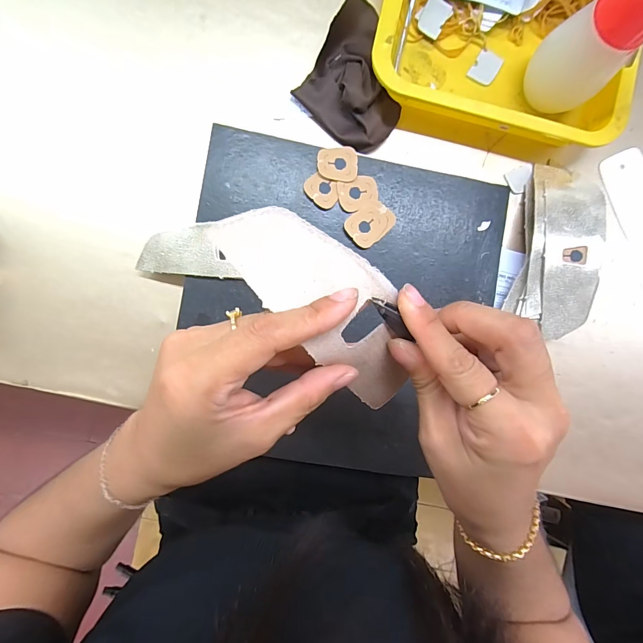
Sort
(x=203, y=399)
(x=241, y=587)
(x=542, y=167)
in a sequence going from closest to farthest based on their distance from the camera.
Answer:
(x=203, y=399)
(x=241, y=587)
(x=542, y=167)

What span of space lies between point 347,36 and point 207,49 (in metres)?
0.140

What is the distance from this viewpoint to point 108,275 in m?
0.346

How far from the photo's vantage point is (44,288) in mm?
339

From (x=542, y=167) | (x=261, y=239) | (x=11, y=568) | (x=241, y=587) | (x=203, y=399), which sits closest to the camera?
(x=203, y=399)

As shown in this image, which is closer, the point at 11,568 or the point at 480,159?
the point at 11,568

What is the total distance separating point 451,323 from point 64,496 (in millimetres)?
259

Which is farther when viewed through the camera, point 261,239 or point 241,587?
point 241,587

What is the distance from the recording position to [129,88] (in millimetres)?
346

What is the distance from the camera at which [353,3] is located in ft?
1.094

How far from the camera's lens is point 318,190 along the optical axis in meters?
0.333

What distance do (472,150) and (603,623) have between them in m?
0.719

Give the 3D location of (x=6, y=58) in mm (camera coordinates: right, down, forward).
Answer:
(-306, -255, 337)

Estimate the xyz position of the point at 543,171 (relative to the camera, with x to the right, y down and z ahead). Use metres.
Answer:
(0.234, -0.158, 0.366)

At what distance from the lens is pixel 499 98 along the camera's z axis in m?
0.365

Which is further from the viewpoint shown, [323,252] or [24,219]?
[24,219]

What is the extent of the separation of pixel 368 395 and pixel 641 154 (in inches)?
16.78

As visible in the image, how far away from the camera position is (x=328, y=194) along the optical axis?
334mm

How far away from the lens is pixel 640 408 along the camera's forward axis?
0.396 m

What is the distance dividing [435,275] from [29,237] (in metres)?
0.401

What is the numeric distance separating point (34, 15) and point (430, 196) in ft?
1.377

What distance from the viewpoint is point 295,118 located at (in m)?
0.352

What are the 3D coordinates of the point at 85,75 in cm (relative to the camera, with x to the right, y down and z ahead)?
(-23.1, -24.2, 34.1)
